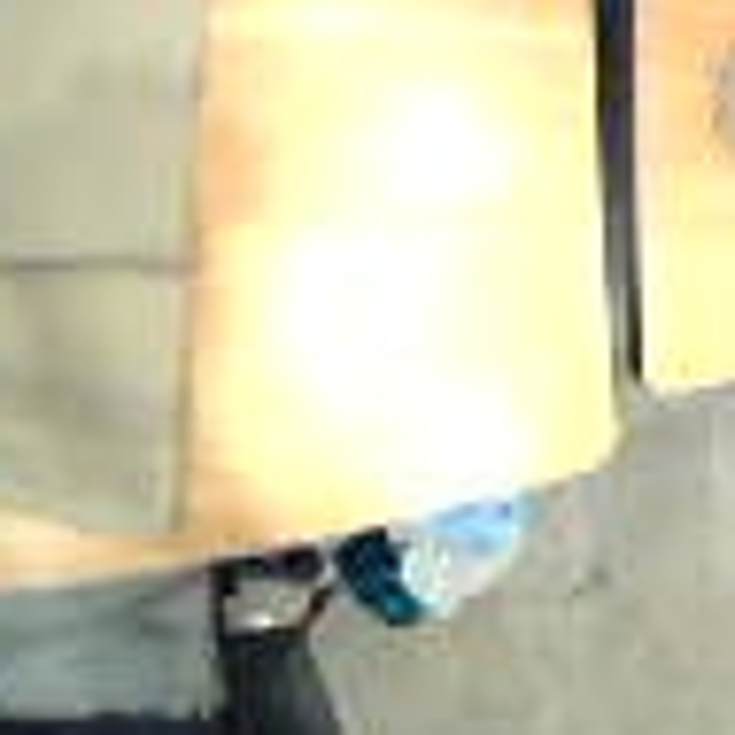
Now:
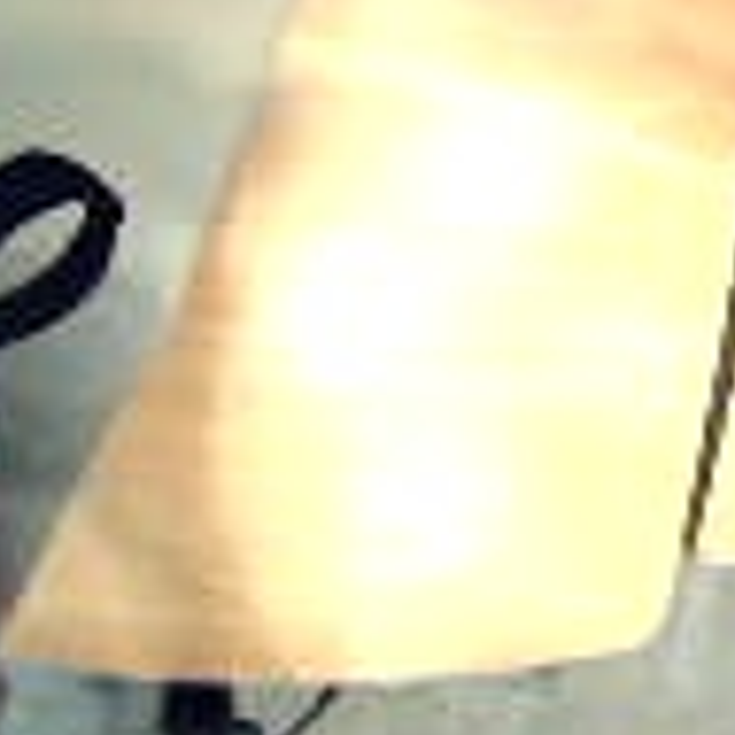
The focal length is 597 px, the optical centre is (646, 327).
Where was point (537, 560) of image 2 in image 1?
[475, 391]
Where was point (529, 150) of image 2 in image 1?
[386, 52]
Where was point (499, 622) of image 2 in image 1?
[454, 451]
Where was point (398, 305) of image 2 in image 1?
[306, 197]
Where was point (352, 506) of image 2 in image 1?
[305, 368]
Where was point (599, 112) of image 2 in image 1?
[440, 7]
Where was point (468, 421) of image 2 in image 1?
[384, 279]
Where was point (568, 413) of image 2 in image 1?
[471, 258]
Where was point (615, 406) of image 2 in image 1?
[512, 246]
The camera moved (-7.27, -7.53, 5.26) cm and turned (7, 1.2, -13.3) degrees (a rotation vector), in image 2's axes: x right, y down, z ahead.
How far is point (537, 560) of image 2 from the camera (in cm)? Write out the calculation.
Match in image 1: (475, 391)
Lens distortion: too large to triangulate
Depth ≈ 33.4 cm
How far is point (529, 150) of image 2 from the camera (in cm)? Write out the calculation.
Match in image 1: (386, 52)
Lens distortion: too large to triangulate
Depth ≈ 31.8 cm
